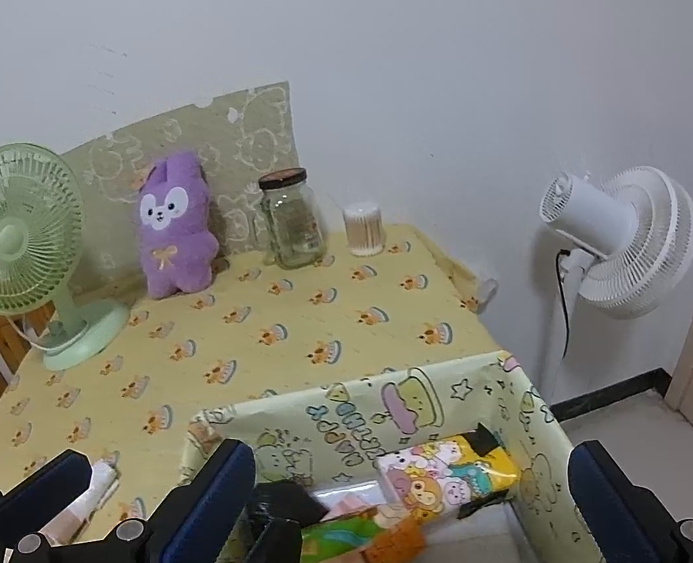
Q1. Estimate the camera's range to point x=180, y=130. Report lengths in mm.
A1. 609 mm

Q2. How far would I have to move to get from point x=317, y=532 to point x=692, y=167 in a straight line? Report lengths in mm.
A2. 1100 mm

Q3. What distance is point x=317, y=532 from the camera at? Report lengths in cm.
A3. 16.3 cm

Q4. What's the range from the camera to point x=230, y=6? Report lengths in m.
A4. 0.527 m

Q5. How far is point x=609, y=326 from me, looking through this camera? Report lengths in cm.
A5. 91.3 cm

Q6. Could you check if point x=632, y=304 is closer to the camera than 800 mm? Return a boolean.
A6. true

